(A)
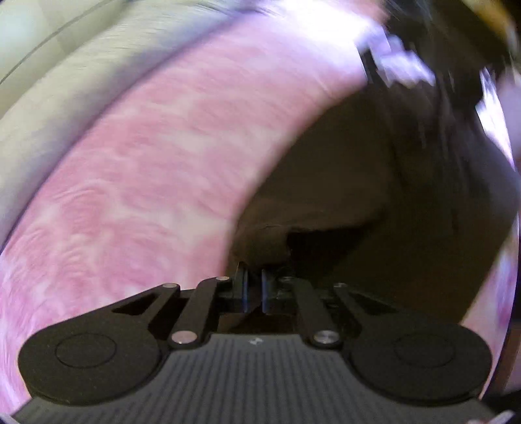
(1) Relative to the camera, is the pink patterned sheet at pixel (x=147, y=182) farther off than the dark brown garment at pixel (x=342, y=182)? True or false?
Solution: true
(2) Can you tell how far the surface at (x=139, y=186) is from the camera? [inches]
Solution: Looks like 10.9 inches.
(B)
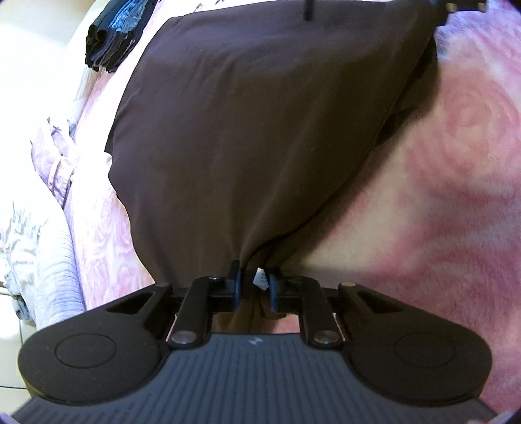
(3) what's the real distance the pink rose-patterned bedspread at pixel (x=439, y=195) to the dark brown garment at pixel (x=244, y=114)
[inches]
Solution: It's about 6.0 inches.
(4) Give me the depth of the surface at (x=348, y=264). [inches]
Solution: The depth is 5.5 inches.
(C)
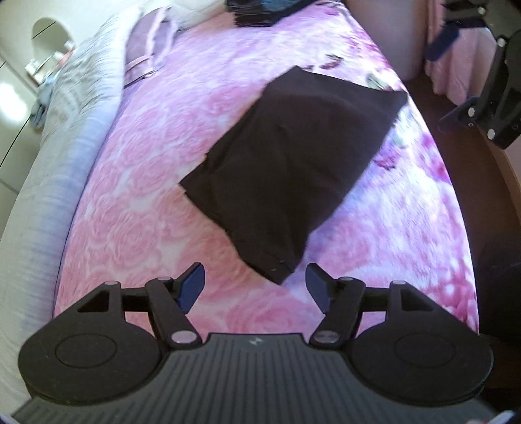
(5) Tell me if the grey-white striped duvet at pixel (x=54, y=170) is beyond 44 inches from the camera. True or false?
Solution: false
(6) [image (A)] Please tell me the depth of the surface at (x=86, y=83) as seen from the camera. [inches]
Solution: I'd say 14.1 inches.
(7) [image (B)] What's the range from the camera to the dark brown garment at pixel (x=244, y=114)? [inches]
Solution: Roughly 7.2 inches from the viewpoint.
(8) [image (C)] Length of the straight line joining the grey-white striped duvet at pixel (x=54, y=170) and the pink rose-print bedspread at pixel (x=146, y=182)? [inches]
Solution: About 13.0 inches apart.
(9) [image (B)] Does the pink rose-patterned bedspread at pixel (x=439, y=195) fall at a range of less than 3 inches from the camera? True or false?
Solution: false
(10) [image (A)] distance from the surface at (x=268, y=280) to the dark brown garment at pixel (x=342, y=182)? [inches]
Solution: Approximately 5.4 inches.
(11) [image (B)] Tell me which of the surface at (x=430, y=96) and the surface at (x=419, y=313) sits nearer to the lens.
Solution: That's the surface at (x=419, y=313).
